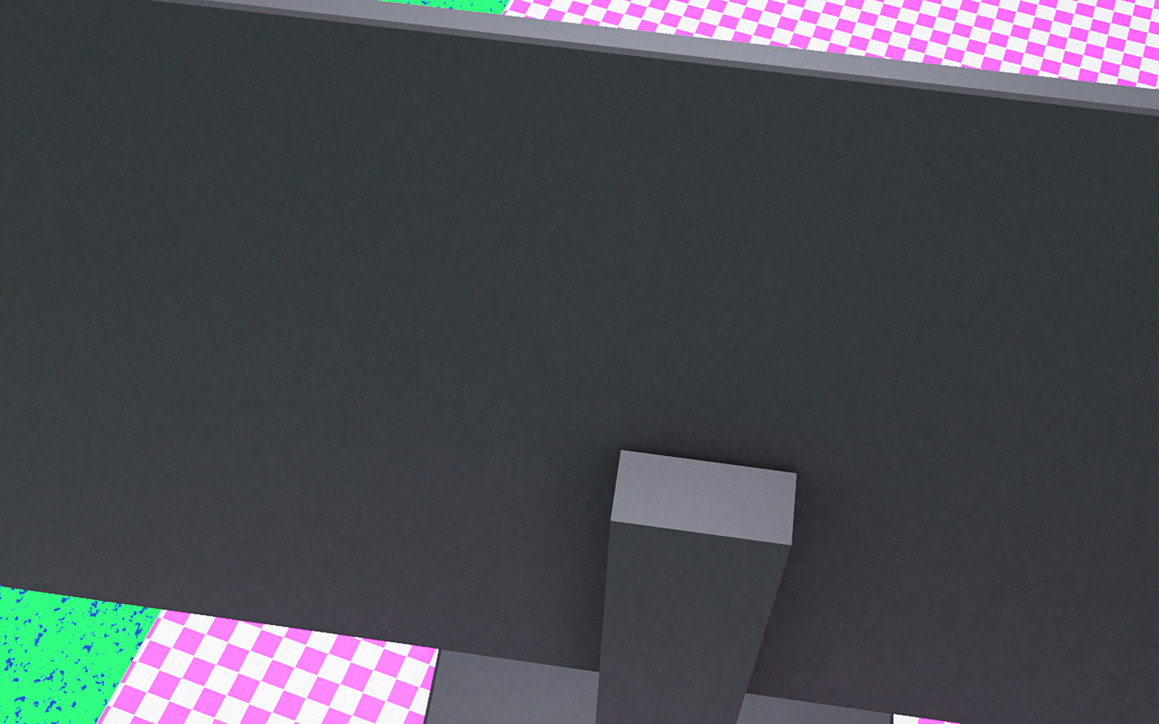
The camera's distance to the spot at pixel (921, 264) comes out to 14 in.
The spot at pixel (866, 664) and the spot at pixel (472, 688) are 8 in apart.
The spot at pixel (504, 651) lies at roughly 24 in from the camera.
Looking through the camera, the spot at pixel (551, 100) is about 13 in away.
